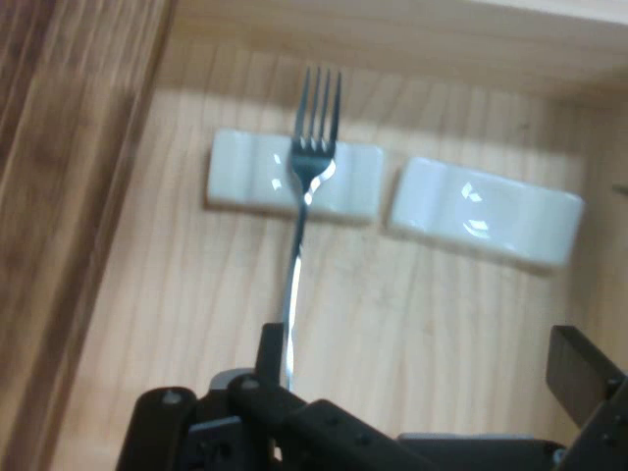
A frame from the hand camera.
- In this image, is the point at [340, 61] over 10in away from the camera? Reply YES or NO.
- YES.
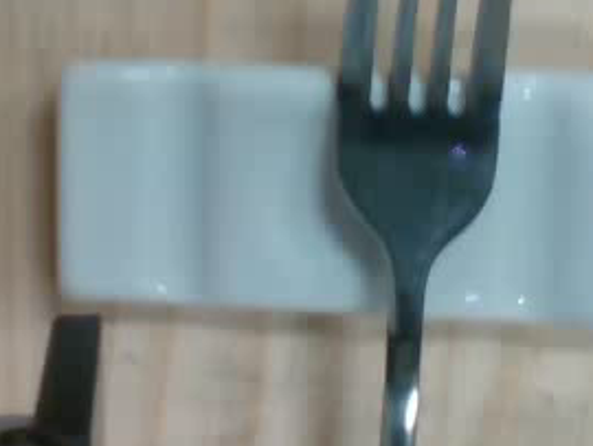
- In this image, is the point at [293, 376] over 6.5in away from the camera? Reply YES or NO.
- YES.
